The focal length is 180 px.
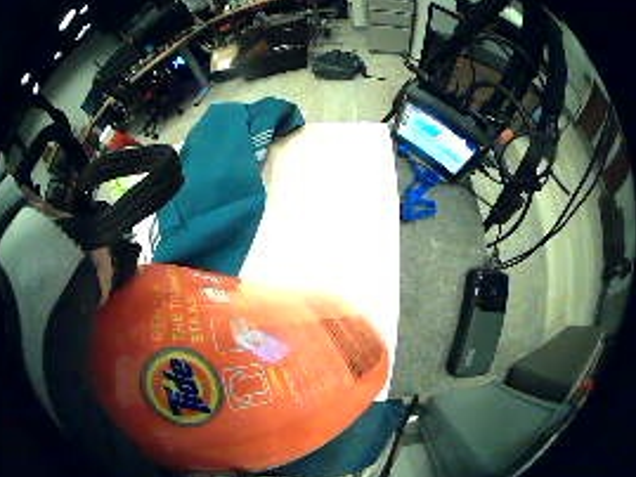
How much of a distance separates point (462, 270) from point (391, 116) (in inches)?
12.25

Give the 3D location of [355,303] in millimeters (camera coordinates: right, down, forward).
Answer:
(47, 81, 213)

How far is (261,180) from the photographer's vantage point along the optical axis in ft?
0.79

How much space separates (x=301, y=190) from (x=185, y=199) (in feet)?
0.61

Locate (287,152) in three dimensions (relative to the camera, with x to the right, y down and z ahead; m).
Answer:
(-0.051, -0.146, 0.278)

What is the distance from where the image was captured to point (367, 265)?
22.2cm

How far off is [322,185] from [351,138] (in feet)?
0.33

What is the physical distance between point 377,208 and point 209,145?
0.28 metres

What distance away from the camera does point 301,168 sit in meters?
0.27

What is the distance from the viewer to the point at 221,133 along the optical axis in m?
0.24

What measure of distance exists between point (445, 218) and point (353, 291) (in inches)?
6.68

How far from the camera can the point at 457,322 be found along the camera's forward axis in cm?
19.1

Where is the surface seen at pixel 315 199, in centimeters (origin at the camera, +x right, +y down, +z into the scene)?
(-0.3, -5.6, 25.3)

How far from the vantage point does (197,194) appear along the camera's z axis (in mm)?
234

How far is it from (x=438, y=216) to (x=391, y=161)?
0.11m

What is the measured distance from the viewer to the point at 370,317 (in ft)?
0.68

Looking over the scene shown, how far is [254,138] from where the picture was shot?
0.23 m

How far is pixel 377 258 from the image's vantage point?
0.22 metres
